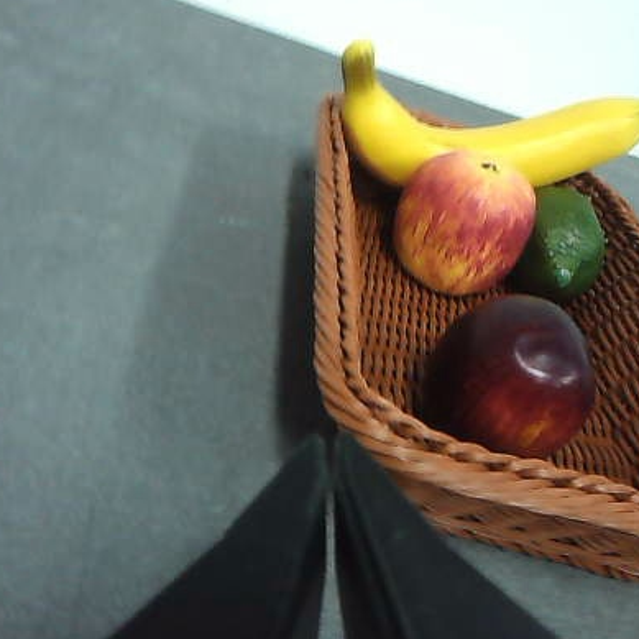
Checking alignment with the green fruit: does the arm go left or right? Right
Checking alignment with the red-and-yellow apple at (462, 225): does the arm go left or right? Right
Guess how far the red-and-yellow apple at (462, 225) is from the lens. Roughly 0.362 m
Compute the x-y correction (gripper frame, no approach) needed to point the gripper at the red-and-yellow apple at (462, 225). 0.063 m right and 0.032 m down
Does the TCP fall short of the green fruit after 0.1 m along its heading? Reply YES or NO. YES
